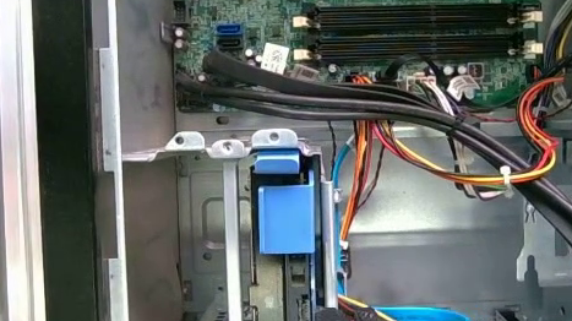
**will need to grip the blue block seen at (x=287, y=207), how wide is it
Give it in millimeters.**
roughly 21 mm

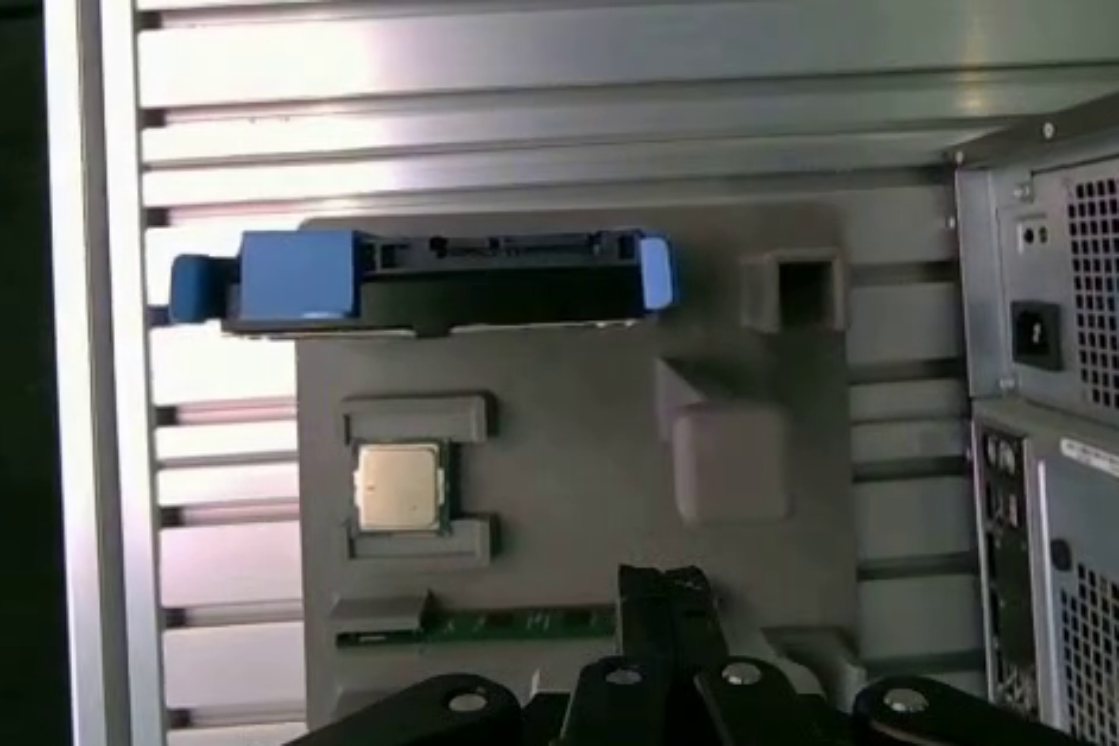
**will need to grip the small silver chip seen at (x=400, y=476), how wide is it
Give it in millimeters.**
roughly 33 mm

